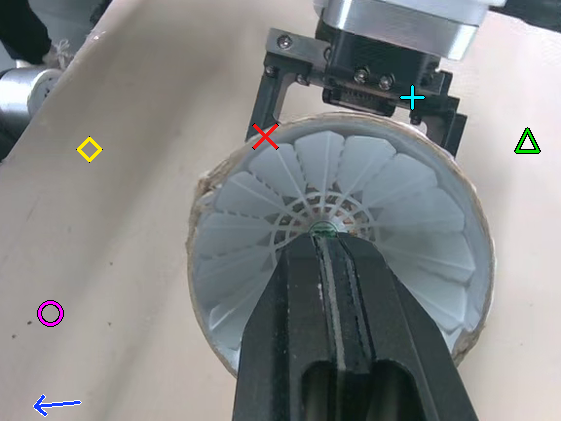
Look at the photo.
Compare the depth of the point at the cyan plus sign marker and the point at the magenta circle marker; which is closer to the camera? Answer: point at the cyan plus sign marker
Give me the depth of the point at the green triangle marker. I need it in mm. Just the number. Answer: 285
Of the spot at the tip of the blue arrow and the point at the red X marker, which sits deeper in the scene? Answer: spot at the tip of the blue arrow
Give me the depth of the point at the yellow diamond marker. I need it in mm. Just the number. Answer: 221
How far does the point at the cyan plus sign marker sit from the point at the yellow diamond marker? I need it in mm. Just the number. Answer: 180
